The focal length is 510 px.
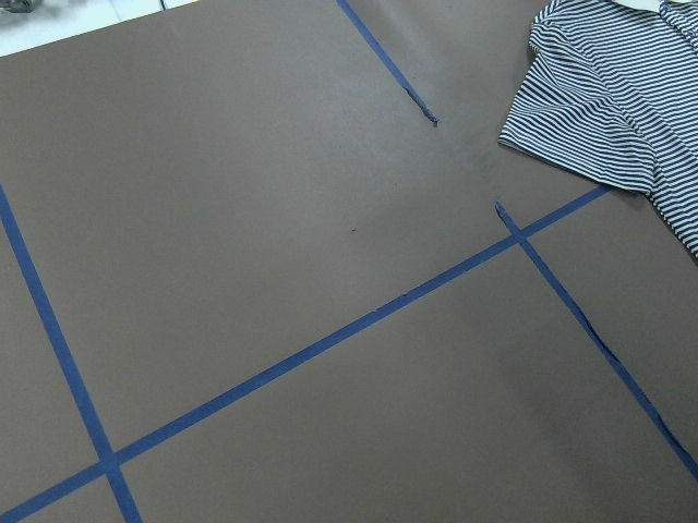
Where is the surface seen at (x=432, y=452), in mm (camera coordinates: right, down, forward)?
(66, 150, 404)

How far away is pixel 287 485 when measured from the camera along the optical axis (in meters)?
0.380

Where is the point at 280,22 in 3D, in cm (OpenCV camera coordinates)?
(-7.6, -26.9, 56.2)

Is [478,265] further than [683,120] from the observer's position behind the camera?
No

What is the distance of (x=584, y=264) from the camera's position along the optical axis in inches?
19.46

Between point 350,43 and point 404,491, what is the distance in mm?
459

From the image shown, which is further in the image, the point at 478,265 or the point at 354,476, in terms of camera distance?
the point at 478,265

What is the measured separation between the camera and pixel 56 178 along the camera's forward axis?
45.1 centimetres

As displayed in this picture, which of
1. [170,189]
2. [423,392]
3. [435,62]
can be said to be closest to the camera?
[423,392]

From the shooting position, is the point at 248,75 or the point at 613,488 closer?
the point at 613,488

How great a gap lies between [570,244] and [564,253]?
0.044 feet

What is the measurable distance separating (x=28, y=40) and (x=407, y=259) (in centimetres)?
55.2

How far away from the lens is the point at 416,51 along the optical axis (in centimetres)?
57.5

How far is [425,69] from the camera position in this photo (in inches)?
22.28

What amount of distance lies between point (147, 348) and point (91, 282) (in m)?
0.075

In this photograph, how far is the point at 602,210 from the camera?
1.716 ft

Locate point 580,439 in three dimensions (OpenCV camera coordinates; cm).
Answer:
(19.4, 14.7, 42.5)

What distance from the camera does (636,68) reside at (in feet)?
2.016

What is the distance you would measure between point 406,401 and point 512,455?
9.6 cm

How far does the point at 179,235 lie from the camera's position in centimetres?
44.6

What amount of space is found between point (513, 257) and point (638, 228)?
0.488ft

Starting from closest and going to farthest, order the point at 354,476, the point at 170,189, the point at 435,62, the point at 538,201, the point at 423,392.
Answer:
the point at 354,476 → the point at 423,392 → the point at 170,189 → the point at 538,201 → the point at 435,62

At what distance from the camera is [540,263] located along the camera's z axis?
0.488m
